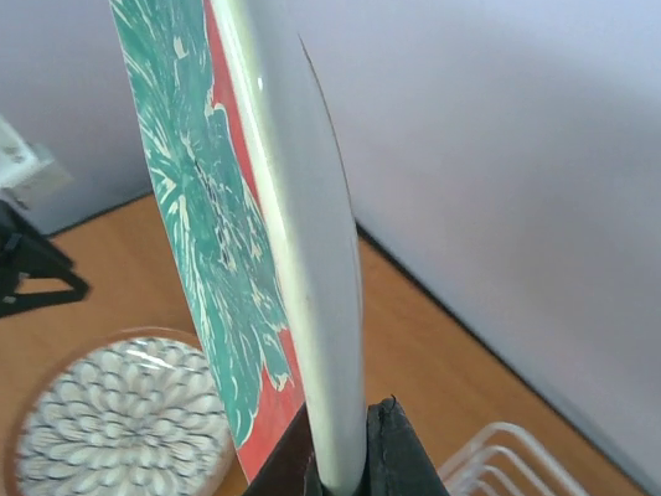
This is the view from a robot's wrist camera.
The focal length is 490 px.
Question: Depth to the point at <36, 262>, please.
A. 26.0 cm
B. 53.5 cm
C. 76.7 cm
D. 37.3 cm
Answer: D.

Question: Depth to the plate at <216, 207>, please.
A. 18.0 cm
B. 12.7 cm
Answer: A.

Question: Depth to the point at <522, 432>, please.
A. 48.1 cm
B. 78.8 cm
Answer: A.

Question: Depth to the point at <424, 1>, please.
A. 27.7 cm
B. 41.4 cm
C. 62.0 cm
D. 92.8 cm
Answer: B.

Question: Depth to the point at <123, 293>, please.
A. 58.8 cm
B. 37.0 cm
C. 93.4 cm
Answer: A.

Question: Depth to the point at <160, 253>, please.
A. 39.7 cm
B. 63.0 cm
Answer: B.

